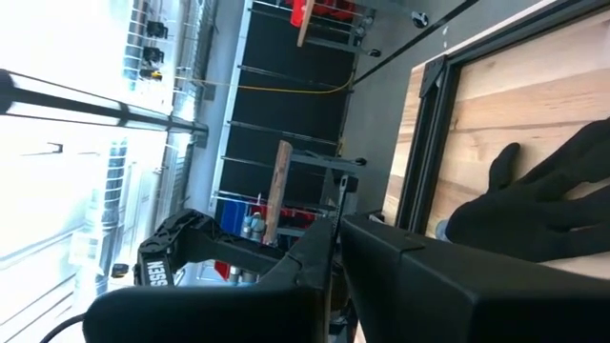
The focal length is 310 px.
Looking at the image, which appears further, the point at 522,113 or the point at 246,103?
the point at 246,103

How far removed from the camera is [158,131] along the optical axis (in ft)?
11.233

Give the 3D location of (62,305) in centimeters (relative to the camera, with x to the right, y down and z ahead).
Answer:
(-271.1, 146.5, 338.7)

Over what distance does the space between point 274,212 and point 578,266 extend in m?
2.141

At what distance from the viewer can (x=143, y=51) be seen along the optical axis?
146.28 inches

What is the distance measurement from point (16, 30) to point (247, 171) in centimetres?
278.0

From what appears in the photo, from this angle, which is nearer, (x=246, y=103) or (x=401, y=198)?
(x=401, y=198)

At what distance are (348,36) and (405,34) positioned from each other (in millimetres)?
1226

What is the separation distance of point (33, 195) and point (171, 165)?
1.658 metres

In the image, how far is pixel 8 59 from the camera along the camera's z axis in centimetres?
216.9

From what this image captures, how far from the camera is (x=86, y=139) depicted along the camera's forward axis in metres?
3.246

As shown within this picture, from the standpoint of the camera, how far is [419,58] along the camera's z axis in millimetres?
2498

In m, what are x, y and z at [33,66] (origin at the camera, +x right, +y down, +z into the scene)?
(-2.108, -0.831, 2.359)

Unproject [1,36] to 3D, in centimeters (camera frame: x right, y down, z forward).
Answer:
(-208.7, -93.8, 210.0)

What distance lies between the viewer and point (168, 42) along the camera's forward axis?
13.085 feet

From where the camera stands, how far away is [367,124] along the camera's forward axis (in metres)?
3.517

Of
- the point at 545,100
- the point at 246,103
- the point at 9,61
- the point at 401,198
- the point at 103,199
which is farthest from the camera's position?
the point at 246,103

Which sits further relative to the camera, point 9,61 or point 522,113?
point 9,61

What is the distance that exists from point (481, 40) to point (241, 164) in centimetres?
425.4

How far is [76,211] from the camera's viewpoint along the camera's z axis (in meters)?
3.358

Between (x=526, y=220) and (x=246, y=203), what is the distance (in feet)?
13.245

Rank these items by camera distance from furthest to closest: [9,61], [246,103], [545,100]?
[246,103] > [9,61] > [545,100]

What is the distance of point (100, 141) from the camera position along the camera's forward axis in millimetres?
3327
